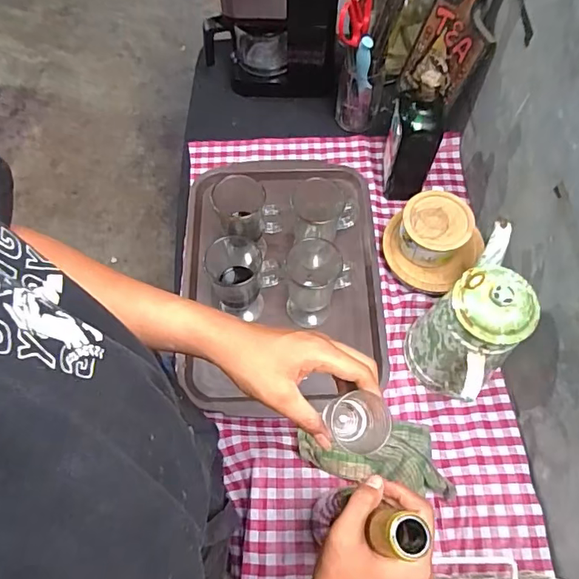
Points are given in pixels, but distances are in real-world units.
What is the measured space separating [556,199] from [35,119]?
5.975 ft

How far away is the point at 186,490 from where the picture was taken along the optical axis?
0.379m

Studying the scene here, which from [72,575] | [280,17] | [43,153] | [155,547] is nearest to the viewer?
[72,575]

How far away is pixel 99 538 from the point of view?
0.277 m

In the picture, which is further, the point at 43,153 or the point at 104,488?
the point at 43,153

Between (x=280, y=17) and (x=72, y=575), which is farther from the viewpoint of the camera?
(x=280, y=17)

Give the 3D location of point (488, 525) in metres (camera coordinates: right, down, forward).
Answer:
(0.247, 0.294, 0.596)

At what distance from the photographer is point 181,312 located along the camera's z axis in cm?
40.2

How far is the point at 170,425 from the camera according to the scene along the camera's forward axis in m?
0.373

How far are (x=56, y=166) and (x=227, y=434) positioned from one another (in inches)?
57.75

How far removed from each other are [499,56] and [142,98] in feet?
5.177

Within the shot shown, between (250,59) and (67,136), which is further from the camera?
(67,136)

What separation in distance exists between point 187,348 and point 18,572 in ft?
0.668

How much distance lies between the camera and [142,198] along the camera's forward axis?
68.00 inches

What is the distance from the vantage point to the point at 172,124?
188.3cm

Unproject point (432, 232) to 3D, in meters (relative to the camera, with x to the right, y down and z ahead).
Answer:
(0.207, -0.082, 0.694)

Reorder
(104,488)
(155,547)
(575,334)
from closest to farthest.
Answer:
(104,488)
(155,547)
(575,334)

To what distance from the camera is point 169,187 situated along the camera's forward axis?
1847mm

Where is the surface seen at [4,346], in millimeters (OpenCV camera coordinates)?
(-138, 28, 232)

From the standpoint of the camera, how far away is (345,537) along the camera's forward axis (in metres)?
0.357

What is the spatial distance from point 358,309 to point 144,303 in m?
0.423

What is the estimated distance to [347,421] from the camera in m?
0.409

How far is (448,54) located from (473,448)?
0.628m
